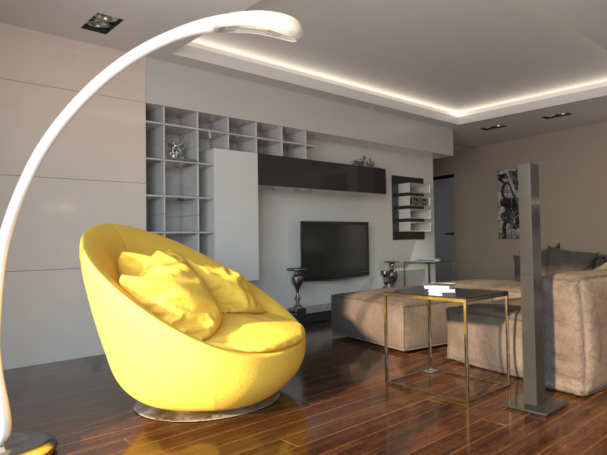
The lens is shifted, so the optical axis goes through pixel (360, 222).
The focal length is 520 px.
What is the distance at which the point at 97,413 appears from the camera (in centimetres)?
272

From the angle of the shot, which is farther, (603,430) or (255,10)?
(603,430)

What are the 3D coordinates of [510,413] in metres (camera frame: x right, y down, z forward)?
(0.75, 0.96, 2.62)

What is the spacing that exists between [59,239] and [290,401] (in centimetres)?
238

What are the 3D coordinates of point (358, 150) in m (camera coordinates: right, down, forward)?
(-0.03, -0.95, 6.84)

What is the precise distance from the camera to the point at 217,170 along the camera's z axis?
4.96m

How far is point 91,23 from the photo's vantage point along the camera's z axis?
12.6ft

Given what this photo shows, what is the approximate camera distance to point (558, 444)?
2219 mm

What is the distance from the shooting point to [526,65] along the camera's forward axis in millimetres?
5486

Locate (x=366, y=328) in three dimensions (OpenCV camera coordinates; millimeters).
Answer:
(42, 882, 4329)

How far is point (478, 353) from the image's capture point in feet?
11.4

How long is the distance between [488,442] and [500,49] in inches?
153

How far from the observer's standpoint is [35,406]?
2.87 metres

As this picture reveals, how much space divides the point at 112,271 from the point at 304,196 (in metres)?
3.56

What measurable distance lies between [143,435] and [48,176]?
245cm

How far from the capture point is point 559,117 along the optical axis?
7.07 m

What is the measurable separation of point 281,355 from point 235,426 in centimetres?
39

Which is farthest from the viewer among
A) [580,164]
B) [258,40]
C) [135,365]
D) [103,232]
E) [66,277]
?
[580,164]

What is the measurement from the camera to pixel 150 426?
2.52m

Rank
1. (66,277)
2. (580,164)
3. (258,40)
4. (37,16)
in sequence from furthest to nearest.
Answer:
(580,164)
(258,40)
(66,277)
(37,16)

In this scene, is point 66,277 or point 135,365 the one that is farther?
point 66,277

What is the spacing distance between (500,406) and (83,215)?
3.38 meters

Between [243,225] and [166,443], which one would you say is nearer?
[166,443]
